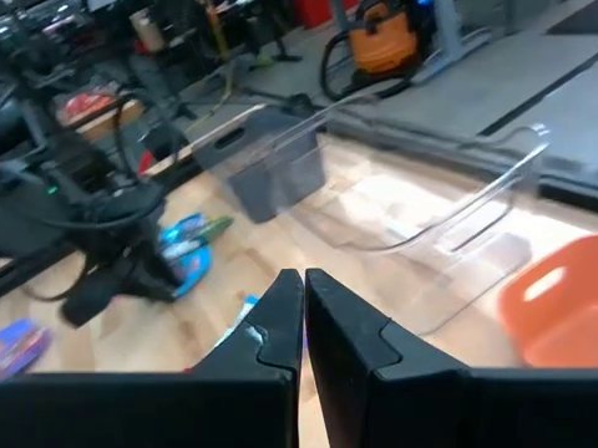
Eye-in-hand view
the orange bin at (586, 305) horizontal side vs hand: Right.
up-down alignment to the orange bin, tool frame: Down 4 in.
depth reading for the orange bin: 11 in.
